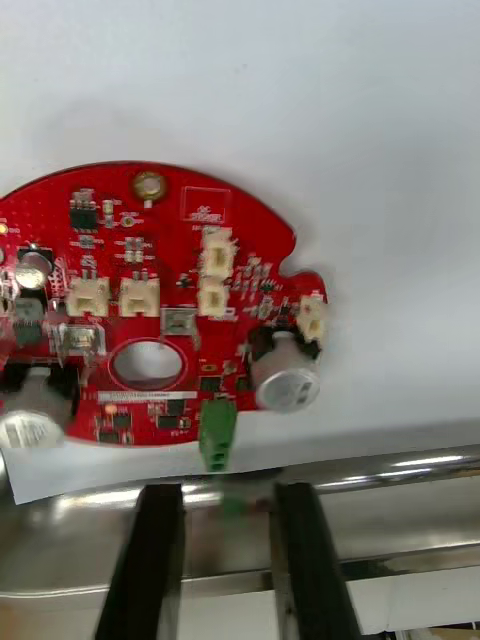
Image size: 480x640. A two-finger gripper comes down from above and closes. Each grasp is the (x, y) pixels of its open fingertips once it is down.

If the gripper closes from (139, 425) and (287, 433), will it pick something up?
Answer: Yes

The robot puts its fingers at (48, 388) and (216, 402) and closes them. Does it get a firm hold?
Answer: No

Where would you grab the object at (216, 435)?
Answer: [[162, 422], [265, 433]]

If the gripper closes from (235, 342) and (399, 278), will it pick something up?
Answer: No

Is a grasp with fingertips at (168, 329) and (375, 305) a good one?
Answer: No

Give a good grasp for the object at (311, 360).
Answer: [[207, 349], [357, 352]]

